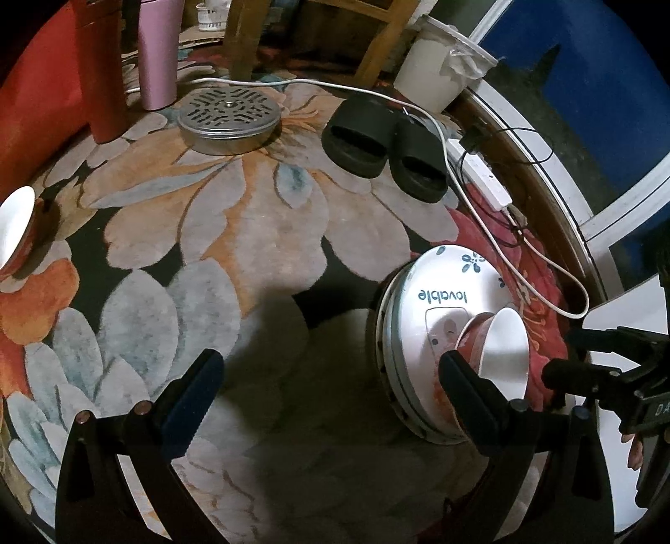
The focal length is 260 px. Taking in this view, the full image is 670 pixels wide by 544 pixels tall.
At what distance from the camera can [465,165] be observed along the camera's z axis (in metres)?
0.435

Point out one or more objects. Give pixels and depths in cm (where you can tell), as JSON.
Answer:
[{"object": "blue wall", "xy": [586, 84]}, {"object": "large floral rug", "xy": [218, 218], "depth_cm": 23.4}, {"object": "white bin", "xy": [440, 70], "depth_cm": 43.0}, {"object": "white cable", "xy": [472, 209]}, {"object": "perforated round metal tin", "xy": [228, 119], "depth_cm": 24.5}]

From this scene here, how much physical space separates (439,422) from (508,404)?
0.387ft

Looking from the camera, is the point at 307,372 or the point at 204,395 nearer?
the point at 204,395

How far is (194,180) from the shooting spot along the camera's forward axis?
24.1 cm

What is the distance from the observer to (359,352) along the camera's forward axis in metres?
0.229

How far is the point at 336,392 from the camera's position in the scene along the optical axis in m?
0.207

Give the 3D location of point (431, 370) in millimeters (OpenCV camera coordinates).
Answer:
(86, 81, 207)

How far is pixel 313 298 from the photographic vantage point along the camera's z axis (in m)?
0.235

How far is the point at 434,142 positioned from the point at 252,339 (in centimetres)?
38.3

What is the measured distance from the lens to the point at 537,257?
444 millimetres

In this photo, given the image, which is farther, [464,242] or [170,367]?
[464,242]

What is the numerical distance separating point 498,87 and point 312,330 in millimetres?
803

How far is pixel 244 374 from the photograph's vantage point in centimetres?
18.8

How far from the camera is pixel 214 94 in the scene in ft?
0.859

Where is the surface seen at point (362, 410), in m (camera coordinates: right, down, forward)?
(0.025, 0.117, 0.207)

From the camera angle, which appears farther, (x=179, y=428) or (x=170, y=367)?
(x=170, y=367)

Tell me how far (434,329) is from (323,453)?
15.0 cm
